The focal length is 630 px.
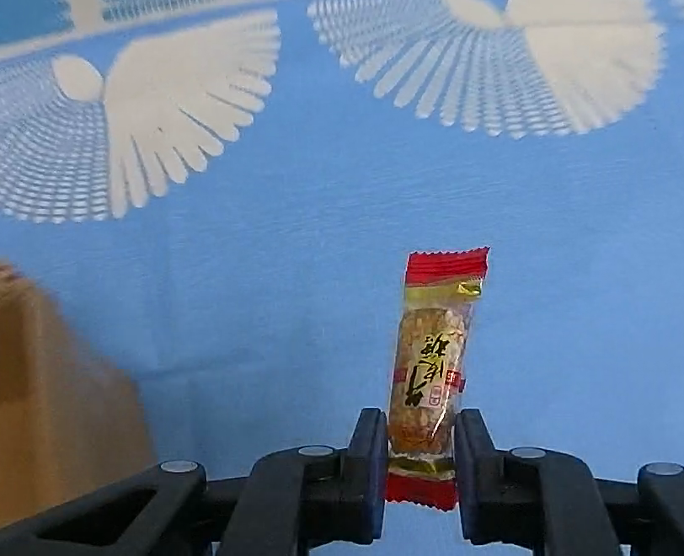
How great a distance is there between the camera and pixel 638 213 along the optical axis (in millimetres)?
348

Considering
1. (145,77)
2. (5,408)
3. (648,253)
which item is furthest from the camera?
(145,77)

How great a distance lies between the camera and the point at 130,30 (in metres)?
0.421

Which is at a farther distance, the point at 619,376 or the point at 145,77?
the point at 145,77

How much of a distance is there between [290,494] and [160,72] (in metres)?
0.392

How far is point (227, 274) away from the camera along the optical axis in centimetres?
34.9

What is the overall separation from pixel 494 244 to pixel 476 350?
6.5cm

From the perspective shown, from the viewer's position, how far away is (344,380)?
316 mm

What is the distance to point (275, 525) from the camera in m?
0.078

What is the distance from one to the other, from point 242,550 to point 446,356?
0.296 feet

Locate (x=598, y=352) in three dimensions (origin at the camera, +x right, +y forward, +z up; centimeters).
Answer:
(13.6, 31.2, -4.0)

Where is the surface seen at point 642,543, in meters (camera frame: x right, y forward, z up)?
(0.046, 0.084, -0.042)

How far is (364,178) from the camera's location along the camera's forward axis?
370 millimetres

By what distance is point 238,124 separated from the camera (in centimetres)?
39.5

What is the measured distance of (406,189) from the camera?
36.5 cm

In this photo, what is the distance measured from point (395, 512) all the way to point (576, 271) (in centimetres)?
16.5

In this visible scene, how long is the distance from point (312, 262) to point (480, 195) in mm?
106

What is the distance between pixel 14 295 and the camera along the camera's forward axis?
21.1 cm

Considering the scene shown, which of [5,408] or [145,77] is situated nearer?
[5,408]

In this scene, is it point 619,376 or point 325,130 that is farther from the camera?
point 325,130

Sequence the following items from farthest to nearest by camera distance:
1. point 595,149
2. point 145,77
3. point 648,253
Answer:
point 145,77 → point 595,149 → point 648,253

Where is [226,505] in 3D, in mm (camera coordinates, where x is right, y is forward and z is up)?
(-19, 92, -35)

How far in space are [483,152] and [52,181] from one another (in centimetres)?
28.4
